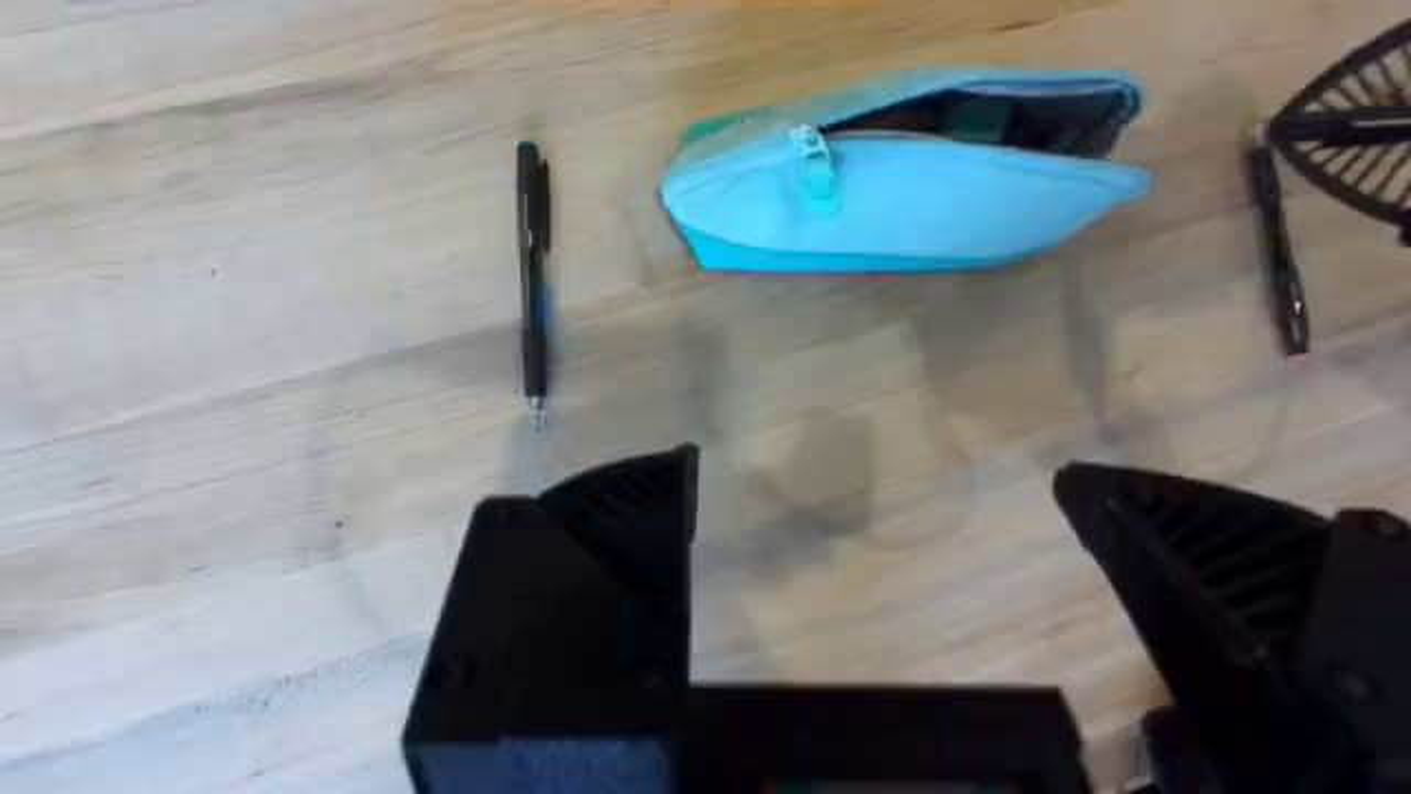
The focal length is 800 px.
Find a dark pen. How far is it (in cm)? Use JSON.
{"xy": [532, 166], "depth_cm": 40.4}
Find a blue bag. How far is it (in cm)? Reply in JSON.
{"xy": [933, 168], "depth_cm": 36.0}
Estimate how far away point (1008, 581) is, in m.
0.462
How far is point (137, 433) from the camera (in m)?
0.379
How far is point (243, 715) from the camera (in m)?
0.387
